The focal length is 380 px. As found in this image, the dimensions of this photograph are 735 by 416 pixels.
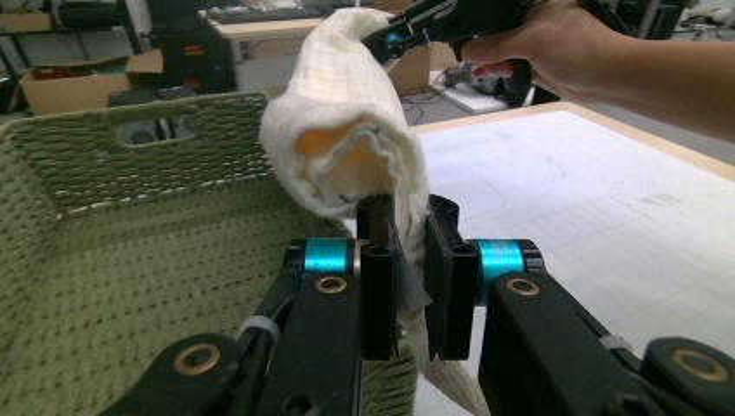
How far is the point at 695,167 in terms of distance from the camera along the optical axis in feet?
1.840

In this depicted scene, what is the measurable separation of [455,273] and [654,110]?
0.914ft

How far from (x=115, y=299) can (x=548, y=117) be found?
2.406 feet

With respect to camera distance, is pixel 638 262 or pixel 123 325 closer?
pixel 123 325

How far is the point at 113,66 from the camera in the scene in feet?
7.601

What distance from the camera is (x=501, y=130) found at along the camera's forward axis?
0.658 m

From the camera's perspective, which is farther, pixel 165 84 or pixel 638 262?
pixel 165 84

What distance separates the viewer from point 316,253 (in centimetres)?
8.7

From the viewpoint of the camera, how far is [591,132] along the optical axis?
0.658 meters

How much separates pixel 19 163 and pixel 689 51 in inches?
22.65

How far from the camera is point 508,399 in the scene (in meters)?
0.067

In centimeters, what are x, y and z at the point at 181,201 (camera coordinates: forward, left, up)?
(45.8, 22.8, 0.8)

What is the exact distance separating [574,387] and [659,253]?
0.453 metres

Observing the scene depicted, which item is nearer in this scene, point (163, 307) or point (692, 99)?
point (692, 99)

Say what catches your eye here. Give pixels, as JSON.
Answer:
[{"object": "cloth", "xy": [347, 130]}]

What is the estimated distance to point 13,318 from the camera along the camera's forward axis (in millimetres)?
305

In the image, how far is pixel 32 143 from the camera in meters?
0.386

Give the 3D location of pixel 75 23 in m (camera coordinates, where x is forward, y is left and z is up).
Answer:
(2.399, 1.880, 1.188)
